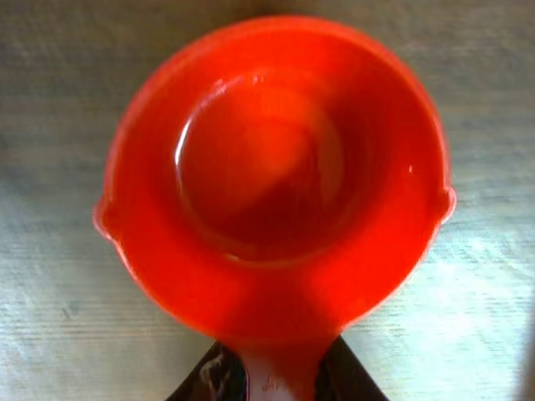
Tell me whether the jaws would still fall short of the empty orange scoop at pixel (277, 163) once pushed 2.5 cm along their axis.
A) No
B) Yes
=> A)
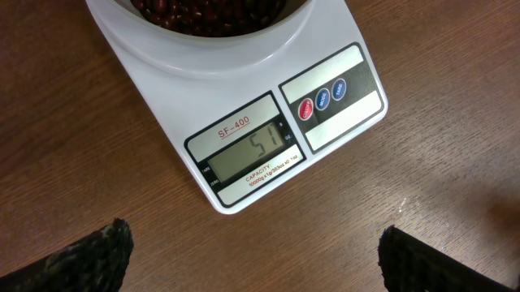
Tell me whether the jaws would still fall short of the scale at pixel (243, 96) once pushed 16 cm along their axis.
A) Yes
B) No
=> B)
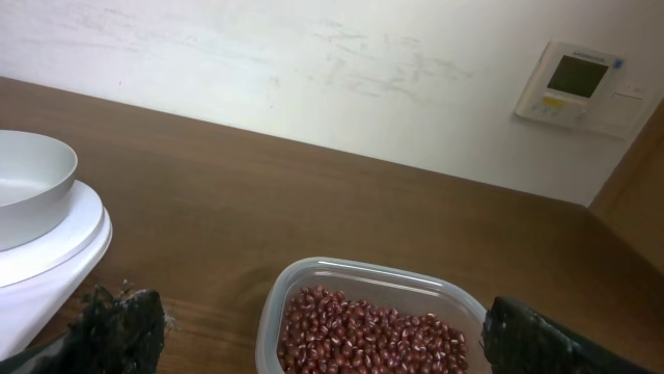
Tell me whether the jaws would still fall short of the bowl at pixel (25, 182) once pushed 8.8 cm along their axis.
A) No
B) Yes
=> B)
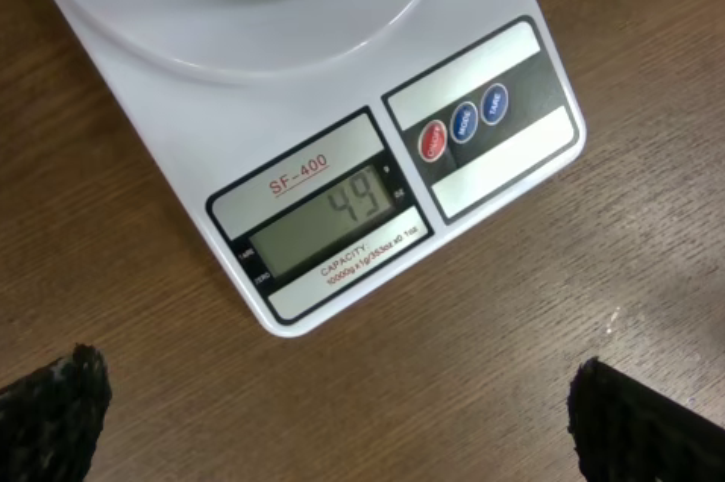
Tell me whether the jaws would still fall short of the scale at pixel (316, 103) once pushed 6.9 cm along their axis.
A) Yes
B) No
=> A)
